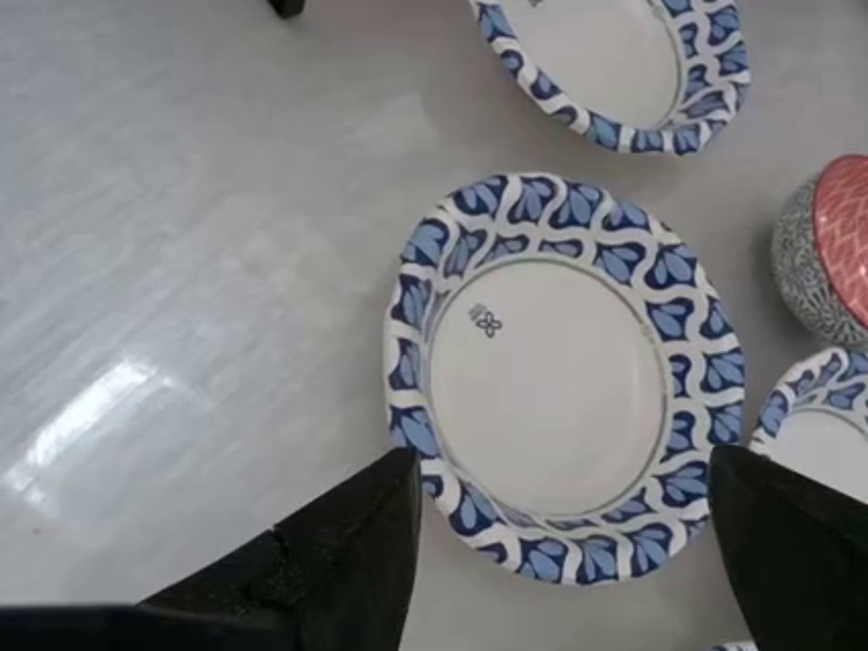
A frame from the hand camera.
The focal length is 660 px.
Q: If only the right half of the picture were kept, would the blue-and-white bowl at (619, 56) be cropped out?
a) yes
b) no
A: b) no
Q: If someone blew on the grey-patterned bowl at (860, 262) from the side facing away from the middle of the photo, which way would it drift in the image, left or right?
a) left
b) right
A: a) left
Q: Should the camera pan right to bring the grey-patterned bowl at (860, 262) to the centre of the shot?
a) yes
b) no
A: a) yes
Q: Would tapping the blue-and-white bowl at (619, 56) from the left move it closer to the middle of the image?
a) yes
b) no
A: b) no
